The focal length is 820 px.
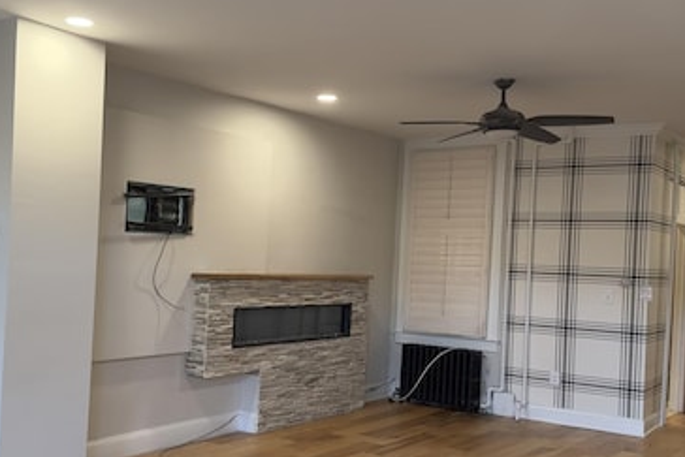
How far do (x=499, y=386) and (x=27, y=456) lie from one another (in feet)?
14.6

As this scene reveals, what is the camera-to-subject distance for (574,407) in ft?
23.1

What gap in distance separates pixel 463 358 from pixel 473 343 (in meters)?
0.19

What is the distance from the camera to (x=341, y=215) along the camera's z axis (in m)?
7.22

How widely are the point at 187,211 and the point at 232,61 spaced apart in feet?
3.65

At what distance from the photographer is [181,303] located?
18.0ft

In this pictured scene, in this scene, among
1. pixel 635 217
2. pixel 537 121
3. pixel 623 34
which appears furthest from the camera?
pixel 635 217

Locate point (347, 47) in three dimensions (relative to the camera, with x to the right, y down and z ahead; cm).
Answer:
(2, -99, 461)

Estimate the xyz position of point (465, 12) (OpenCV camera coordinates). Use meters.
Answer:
(0.56, -0.99, 3.90)

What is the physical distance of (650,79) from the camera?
5214 millimetres

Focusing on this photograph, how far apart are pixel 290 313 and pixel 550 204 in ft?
8.24

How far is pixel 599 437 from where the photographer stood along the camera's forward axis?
6614 millimetres

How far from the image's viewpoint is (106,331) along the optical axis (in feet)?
16.2

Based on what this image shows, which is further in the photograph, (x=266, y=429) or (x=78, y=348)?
(x=266, y=429)

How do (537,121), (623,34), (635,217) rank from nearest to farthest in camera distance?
(623,34) < (537,121) < (635,217)

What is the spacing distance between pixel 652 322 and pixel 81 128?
4813 millimetres

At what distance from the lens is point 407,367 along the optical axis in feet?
25.4

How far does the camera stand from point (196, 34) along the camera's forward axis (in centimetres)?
438

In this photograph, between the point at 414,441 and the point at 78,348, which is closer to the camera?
the point at 78,348

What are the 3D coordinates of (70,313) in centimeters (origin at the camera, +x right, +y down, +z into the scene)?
(-148, 46, 437)

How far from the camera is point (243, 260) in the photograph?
6069 millimetres

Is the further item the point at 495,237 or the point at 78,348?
the point at 495,237

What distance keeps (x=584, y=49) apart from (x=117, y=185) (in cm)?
280
